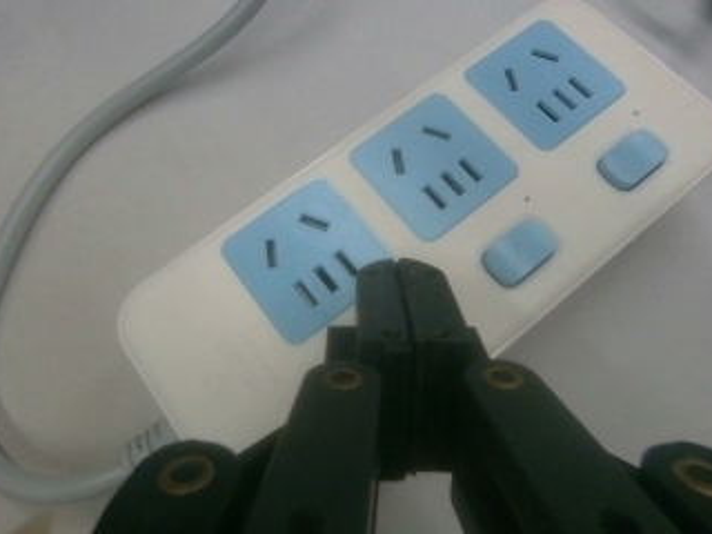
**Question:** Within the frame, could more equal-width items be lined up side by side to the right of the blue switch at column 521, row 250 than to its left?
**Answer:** no

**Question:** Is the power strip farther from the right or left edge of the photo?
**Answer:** left

